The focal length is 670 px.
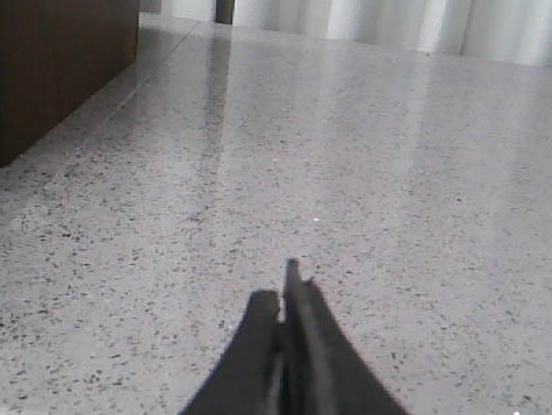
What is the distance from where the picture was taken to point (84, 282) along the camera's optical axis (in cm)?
28.9

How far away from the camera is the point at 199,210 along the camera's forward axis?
0.358 meters

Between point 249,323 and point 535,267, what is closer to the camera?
point 249,323

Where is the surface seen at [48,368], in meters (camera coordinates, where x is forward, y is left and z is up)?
(0.242, 0.080, -0.056)

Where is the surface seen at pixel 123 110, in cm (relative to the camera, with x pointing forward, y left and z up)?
(47.4, 10.9, 6.9)

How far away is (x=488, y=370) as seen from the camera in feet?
0.889

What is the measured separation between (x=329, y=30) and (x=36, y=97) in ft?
1.487

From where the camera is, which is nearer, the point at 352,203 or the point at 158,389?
the point at 158,389

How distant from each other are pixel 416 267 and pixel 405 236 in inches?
1.22

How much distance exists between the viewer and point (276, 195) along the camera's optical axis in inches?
15.20

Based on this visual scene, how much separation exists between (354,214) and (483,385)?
13.6 centimetres

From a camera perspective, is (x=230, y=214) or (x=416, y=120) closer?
(x=230, y=214)

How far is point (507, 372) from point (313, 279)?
0.090 metres

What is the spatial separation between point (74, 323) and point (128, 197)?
0.108 meters

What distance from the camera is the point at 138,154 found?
1.349ft

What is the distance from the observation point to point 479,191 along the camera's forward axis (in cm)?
42.9

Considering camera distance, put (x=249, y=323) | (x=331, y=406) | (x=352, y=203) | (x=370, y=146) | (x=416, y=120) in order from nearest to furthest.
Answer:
(x=331, y=406) → (x=249, y=323) → (x=352, y=203) → (x=370, y=146) → (x=416, y=120)

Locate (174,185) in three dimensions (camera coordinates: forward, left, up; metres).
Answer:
(0.380, 0.058, 0.012)

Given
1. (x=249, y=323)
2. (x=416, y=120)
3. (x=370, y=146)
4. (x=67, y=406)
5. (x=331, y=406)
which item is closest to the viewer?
(x=331, y=406)

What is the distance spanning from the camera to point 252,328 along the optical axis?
9.8cm

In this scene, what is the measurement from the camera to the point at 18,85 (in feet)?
1.208

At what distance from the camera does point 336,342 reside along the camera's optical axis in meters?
0.094

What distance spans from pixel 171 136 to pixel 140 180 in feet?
0.234
